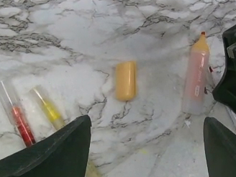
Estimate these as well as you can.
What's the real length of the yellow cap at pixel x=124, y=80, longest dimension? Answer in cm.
Approximately 4.3 cm
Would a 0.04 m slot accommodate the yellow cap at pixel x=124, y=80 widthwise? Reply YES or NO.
YES
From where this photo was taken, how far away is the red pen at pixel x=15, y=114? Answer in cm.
Approximately 27.4 cm
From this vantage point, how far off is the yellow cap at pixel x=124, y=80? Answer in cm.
Approximately 30.2 cm
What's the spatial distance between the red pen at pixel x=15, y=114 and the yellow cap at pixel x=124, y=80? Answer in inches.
Approximately 4.4 in
